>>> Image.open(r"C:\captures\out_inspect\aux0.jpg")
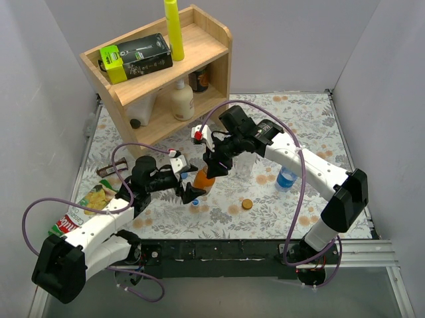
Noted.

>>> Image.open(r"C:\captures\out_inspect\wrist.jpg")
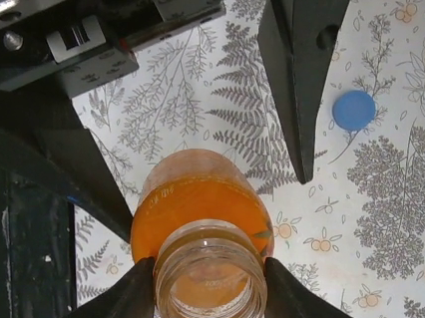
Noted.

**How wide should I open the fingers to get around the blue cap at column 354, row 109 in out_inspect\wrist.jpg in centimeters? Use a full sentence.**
The blue cap at column 354, row 109 in out_inspect\wrist.jpg is approximately 3.5 cm in width.

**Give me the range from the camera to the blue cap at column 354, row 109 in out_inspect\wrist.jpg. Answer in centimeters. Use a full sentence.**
Relative to the camera, the blue cap at column 354, row 109 in out_inspect\wrist.jpg sits at a depth of 32.9 cm.

